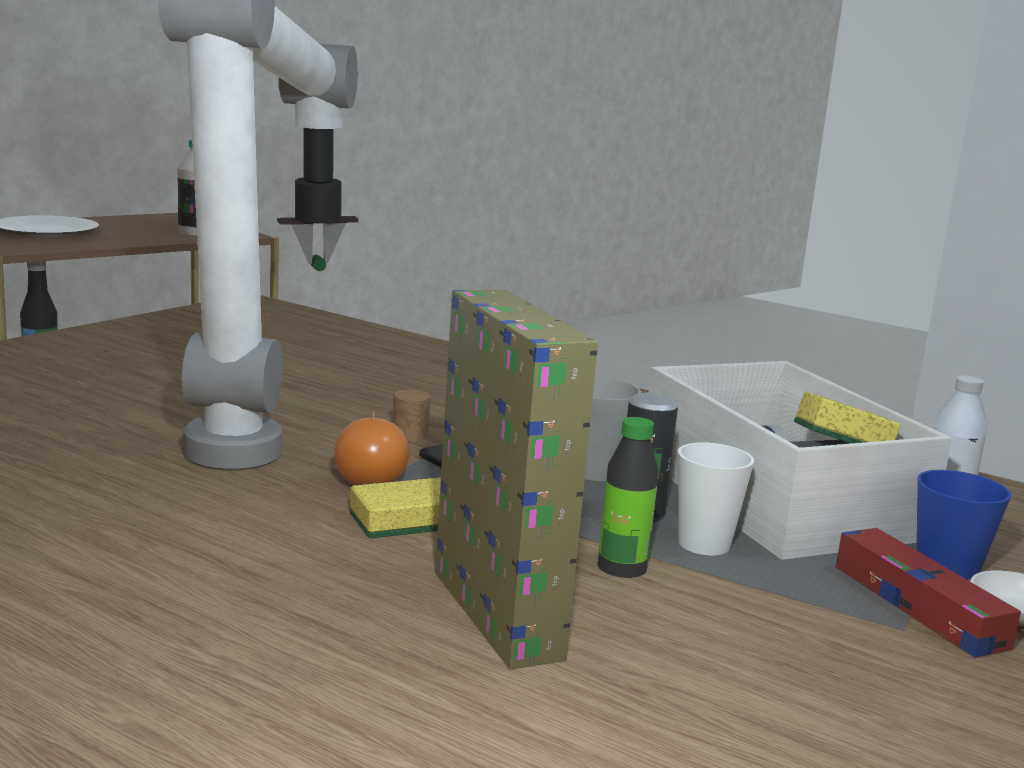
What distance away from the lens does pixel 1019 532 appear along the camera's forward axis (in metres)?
1.318

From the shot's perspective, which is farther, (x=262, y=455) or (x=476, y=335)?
(x=262, y=455)

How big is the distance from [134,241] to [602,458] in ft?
3.632

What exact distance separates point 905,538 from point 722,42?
14.596ft

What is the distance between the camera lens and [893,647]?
1035mm

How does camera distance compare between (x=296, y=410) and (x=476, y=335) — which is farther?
(x=296, y=410)

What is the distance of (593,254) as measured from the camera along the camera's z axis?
5094mm

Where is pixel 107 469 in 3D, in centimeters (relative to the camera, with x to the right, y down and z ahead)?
(-45.2, 9.6, 129.5)

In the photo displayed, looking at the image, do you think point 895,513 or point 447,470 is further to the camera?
point 895,513

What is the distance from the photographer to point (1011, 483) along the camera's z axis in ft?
4.837

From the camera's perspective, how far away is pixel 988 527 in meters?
1.160

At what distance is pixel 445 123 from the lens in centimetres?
434.3

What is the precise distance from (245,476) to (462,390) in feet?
1.310

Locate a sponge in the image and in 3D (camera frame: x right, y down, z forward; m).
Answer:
(843,421), at (0.355, 0.040, 1.240)

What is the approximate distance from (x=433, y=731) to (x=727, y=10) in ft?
16.241

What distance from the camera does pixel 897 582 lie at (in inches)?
43.58

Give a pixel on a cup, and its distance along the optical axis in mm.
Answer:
(710, 495), 1166 mm

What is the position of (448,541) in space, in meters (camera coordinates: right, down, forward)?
(-0.059, 0.145, 1.068)

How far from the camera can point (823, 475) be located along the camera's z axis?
1184mm
